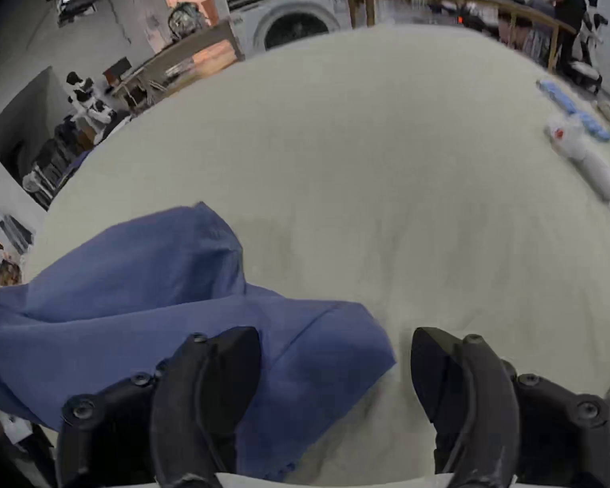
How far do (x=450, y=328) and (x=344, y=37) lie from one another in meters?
0.712

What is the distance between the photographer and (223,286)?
0.580ft

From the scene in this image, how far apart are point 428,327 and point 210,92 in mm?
620

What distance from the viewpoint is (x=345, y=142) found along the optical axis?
21.7 cm

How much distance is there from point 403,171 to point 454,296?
11.5 cm

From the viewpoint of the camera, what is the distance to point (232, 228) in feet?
0.668

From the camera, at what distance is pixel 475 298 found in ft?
0.385

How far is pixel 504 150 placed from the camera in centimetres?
15.7

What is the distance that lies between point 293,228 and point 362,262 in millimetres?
64

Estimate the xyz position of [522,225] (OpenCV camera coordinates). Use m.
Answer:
(0.172, -0.012, 0.123)

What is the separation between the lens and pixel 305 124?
0.252m

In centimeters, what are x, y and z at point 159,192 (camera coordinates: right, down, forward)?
(-21.1, -6.9, 28.0)

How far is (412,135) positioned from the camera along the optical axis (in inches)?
7.79

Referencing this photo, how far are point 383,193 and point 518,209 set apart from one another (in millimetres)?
122

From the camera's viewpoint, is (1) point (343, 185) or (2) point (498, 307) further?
(1) point (343, 185)

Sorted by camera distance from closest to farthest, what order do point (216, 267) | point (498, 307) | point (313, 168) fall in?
point (498, 307)
point (216, 267)
point (313, 168)

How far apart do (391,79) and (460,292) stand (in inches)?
12.60

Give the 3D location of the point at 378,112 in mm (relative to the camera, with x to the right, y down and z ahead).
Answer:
(84, -156, 230)

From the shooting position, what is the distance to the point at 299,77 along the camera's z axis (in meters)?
0.341

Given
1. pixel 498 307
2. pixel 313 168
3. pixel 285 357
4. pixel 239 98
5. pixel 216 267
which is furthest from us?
pixel 239 98

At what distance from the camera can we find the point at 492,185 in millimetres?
146

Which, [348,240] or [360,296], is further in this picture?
[348,240]
